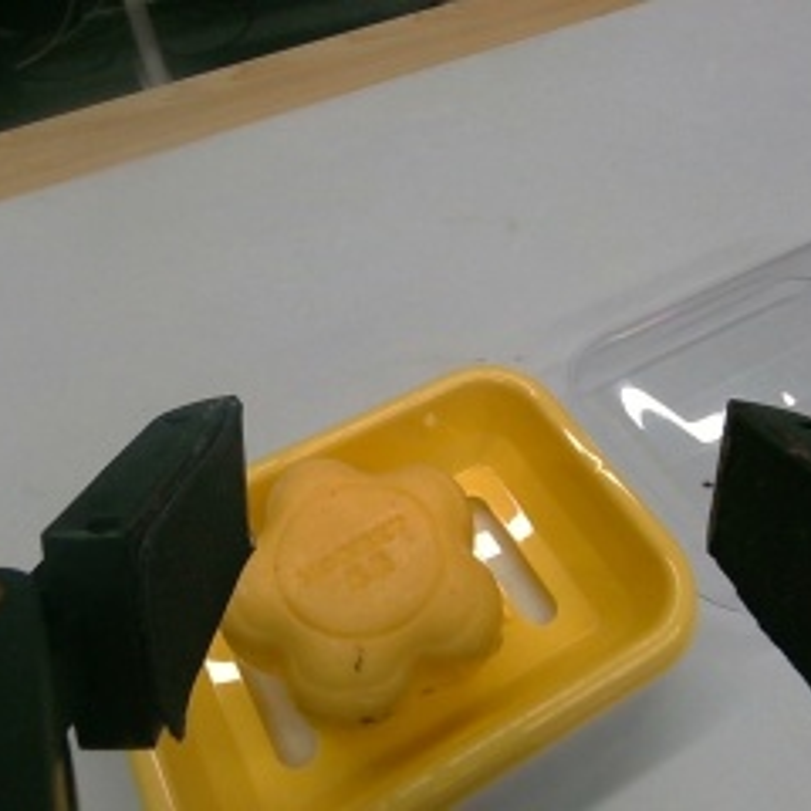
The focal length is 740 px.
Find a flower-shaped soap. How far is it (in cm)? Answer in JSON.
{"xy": [366, 606], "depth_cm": 15.6}
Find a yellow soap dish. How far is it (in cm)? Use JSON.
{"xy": [579, 552], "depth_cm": 19.7}
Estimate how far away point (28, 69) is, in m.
1.506
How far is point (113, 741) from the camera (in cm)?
7.0
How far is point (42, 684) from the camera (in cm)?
5.5
